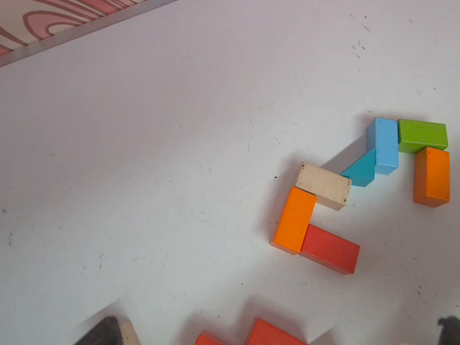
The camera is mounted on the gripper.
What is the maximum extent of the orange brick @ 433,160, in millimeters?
It measures roughly 64 mm.
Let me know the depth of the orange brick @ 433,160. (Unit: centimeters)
The depth is 37.4 cm.
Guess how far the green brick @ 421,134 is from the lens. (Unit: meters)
Estimated at 0.384 m.
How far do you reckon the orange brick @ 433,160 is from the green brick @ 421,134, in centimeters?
Looks like 3.2 cm.
